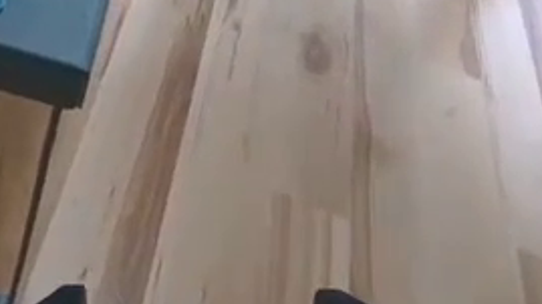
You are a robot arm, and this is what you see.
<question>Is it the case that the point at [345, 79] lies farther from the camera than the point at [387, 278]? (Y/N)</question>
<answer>Y.</answer>
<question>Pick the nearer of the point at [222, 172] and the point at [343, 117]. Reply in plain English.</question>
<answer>Of the two, the point at [222, 172] and the point at [343, 117], the one nearest the camera is the point at [222, 172].</answer>
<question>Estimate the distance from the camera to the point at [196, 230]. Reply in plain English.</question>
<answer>The photo places the point at [196, 230] at a depth of 11.1 inches.</answer>
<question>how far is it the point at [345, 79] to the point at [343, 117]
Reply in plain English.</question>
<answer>The distance from the point at [345, 79] to the point at [343, 117] is 1.2 inches.</answer>
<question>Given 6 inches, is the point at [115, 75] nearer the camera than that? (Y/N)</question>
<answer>N.</answer>
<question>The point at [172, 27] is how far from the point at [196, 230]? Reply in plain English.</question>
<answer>Measured point to point, the point at [196, 230] and the point at [172, 27] are 5.1 inches apart.</answer>
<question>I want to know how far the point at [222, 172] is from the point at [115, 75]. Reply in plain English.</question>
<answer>The real-world distance between the point at [222, 172] and the point at [115, 75] is approximately 2.8 inches.</answer>
